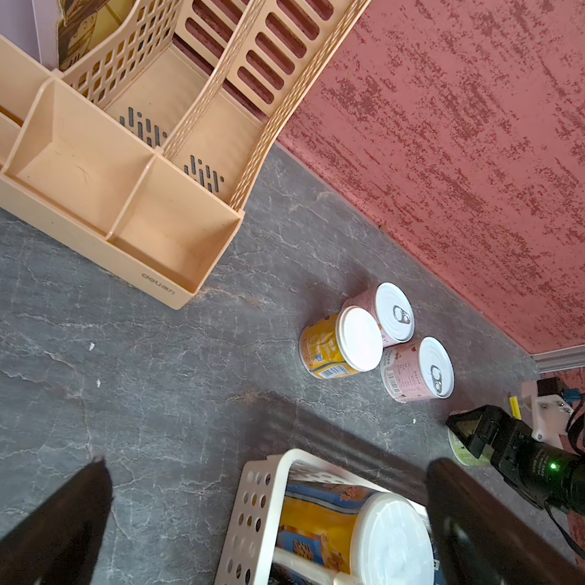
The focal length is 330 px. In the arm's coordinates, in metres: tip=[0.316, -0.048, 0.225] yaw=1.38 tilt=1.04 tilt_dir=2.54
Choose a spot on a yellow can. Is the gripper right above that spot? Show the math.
Yellow can: at (325, 349)
Where the gripper would land: (114, 465)
Error right in the picture ≈ 0.188 m
Error up in the picture ≈ 0.106 m
Picture right, in the arm's axes = (cos(yaw), sin(yaw)) = (cos(1.38), sin(1.38)) = (0.190, 0.982)
Picture up, in the arm's axes = (-sin(yaw), cos(yaw)) = (-0.982, 0.190)
Move = error right * picture right + error up * picture up = 0.188 * (0.190, 0.982) + 0.106 * (-0.982, 0.190) = (-0.068, 0.205) m
Goal = tip + move = (0.316, -0.048) + (-0.068, 0.205) = (0.248, 0.157) m
Length of the move = sqrt((-0.068)^2 + 0.205^2) = 0.216 m
Lined up (within 0.02 m)? 0.216 >= 0.02, so no
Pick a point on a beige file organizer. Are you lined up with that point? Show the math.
Beige file organizer: at (77, 167)
Where the gripper would land: (114, 465)
Error right in the picture ≈ -0.078 m
Error up in the picture ≈ 0.218 m
Picture right, in the arm's axes = (cos(yaw), sin(yaw)) = (cos(1.38), sin(1.38)) = (0.190, 0.982)
Picture up, in the arm's axes = (-sin(yaw), cos(yaw)) = (-0.982, 0.190)
Move = error right * picture right + error up * picture up = -0.078 * (0.190, 0.982) + 0.218 * (-0.982, 0.190) = (-0.229, -0.035) m
Goal = tip + move = (0.316, -0.048) + (-0.229, -0.035) = (0.087, -0.083) m
Length of the move = sqrt((-0.229)^2 + (-0.035)^2) = 0.232 m
Lined up (within 0.02 m)? 0.232 >= 0.02, so no
